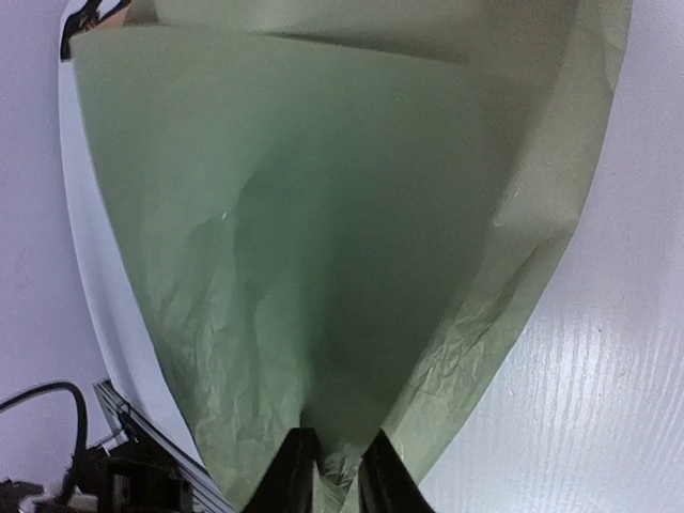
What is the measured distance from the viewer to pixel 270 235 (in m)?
0.180

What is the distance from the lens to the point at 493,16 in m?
0.106

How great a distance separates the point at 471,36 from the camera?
11.3 cm

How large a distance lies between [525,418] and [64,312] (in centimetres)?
69.2

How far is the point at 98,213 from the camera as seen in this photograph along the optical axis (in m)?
0.403

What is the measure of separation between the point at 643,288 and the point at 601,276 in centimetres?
1.8

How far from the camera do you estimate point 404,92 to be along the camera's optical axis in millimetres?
133

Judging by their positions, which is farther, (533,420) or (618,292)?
(533,420)

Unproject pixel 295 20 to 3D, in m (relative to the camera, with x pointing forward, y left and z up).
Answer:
(0.149, 0.018, 0.112)

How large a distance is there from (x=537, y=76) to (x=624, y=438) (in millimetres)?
150

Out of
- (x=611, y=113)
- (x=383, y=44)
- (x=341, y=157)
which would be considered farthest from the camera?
(x=341, y=157)

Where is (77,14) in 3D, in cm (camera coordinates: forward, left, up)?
(35.1, 36.1, 34.2)

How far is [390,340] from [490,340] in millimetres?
43

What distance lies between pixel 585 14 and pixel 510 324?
0.395ft

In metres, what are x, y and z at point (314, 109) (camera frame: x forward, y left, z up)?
(0.156, 0.009, 0.066)

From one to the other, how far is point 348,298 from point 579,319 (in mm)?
98

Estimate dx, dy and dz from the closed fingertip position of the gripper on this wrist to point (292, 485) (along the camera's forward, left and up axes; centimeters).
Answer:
(-2.7, 1.1, 0.3)

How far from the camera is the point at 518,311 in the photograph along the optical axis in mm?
131

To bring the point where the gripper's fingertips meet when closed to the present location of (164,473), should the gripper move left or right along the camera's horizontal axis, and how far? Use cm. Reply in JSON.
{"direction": "left", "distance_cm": 11.2}

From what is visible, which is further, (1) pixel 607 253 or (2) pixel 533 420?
(2) pixel 533 420

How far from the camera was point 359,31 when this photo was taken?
136 mm

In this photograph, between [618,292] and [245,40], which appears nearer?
[618,292]

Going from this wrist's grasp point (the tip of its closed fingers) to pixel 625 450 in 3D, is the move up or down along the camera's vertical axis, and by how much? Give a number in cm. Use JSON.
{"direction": "down", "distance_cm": 3.3}

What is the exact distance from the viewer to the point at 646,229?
0.095 m

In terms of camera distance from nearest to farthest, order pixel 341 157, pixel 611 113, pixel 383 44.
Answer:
pixel 611 113, pixel 383 44, pixel 341 157

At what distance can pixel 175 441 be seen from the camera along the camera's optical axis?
1.411 ft

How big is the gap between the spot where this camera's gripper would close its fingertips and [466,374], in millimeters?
77
